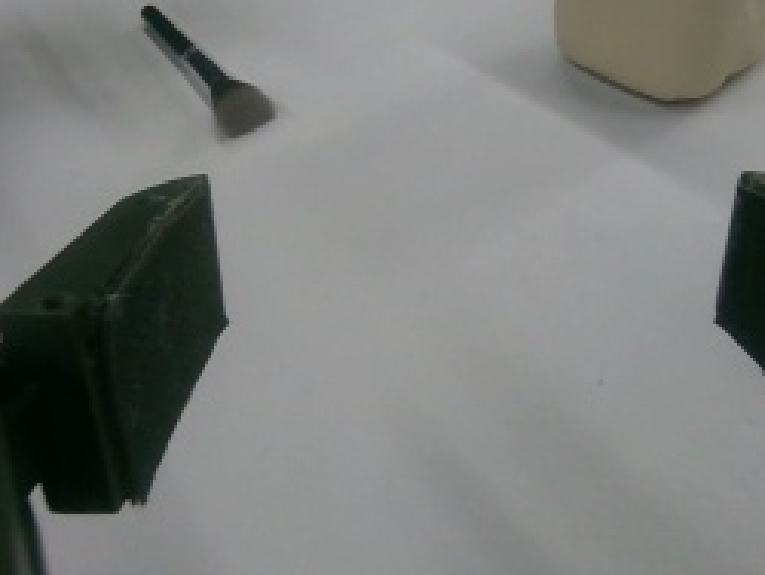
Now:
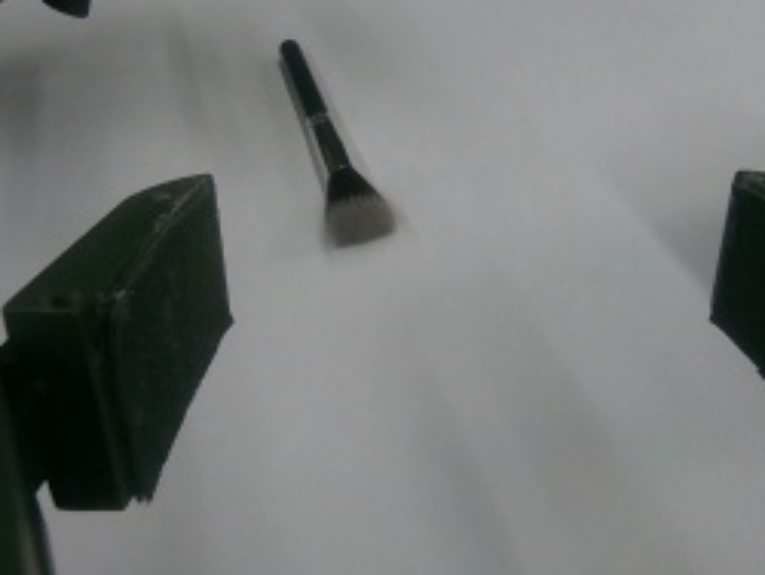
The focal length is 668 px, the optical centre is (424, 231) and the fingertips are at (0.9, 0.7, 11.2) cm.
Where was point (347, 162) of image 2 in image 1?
[220, 73]
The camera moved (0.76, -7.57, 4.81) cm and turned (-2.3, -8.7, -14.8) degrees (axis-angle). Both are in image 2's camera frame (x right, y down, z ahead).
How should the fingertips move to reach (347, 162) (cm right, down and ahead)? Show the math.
In image 1: (220, 73)
Lens distortion: small
With the camera's turn undone = (220, 73) rotated by (2.3, 8.7, 14.8) degrees = (373, 16)
Parallax in y = 16 - 162 = -146 px
Pixels from centre = 16 - 231 = -215 px
Depth = (focal length * move down - pixels from centre * move ahead) / parallax = (668 * (-7.57) - (-215) * 4.81) / (-146) = (-5056.76 - (-1034.15)) / (-146) = -4022.61 / (-146) = 27.6 cm
Right of the camera = (x - centre x) * depth / focal length = (347 - 424) * 27.6 / 668 = -3.2 cm
Down from the camera = (y - centre y) * depth / focal length = (162 - 231) * 27.6 / 668 = -2.9 cm
From the fingertips = (right, down, depth) - fingertips = (-3.2, -2.9, 27.6) - (0.9, 0.7, 11.2) = (-4.1, -3.6, 16.4) cm
Between the fingers? no
